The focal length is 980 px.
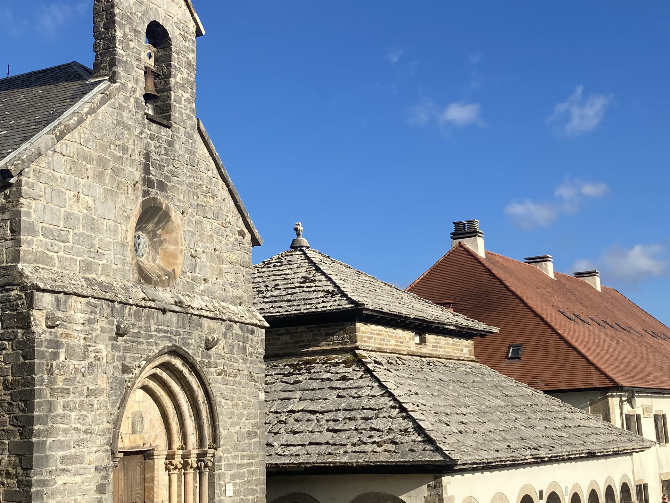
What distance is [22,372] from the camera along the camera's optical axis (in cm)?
1417

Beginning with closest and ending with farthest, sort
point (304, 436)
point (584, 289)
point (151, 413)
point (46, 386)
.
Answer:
point (46, 386)
point (151, 413)
point (304, 436)
point (584, 289)

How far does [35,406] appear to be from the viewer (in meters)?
14.0

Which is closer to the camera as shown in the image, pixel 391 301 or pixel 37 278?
pixel 37 278

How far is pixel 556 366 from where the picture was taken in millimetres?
34736

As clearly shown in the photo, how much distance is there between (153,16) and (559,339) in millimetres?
21723

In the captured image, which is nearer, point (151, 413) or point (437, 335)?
point (151, 413)

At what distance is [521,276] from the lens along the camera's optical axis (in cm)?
4061

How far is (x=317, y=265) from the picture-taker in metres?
27.1

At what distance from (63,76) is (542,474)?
14431mm

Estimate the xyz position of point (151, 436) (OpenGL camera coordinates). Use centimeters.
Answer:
(-324, -326, -1723)

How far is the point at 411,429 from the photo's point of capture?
67.0 ft

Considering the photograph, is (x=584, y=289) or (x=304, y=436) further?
(x=584, y=289)

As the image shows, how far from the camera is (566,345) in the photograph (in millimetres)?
35036

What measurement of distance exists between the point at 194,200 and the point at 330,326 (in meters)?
6.86

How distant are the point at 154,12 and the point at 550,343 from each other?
21.7m

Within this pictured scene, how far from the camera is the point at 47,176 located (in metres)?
15.1

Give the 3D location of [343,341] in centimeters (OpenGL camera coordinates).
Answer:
(20, -222, -2442)

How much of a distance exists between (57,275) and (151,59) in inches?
218

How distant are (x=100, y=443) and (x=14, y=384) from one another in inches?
70.3

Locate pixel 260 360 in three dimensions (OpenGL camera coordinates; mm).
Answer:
(-1547, -2254, -20426)

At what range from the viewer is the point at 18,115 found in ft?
54.6

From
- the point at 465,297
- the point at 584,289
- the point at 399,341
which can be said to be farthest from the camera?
the point at 584,289
